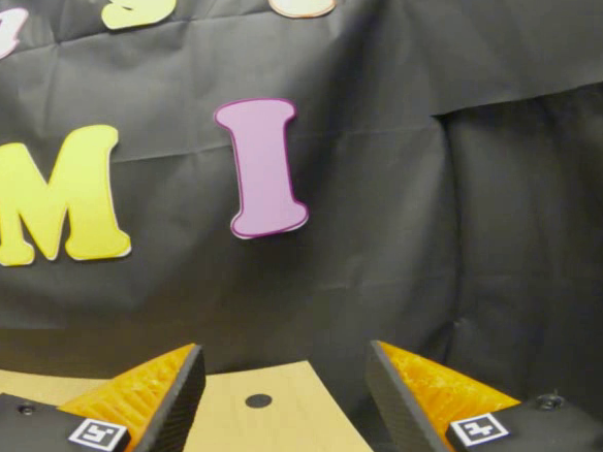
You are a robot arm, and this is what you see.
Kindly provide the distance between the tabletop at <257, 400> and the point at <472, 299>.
As the crow flies, the tabletop at <257, 400> to the point at <472, 299> is 563 mm.
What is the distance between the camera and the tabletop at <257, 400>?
From the viewpoint of this photo, the tabletop at <257, 400> is 566 mm away.
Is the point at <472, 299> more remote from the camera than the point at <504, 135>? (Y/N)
Y
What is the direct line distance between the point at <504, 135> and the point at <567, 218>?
Going straight from the point at <504, 135> to the point at <567, 218> covers 237 mm.
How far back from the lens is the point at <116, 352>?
The depth of the point at <116, 352> is 591 mm.
